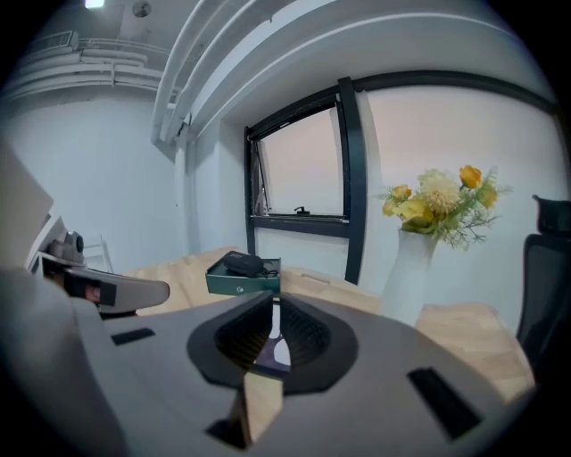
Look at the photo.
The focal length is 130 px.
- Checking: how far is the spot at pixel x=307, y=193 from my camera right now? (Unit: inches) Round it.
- 39 inches
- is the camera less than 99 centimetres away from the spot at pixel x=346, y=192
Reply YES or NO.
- YES
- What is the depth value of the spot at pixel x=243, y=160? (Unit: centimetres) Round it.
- 111 centimetres
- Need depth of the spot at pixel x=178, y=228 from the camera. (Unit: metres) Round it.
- 1.30 metres
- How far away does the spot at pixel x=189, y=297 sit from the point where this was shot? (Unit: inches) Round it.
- 14 inches
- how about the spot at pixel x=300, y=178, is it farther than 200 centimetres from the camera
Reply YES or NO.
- NO
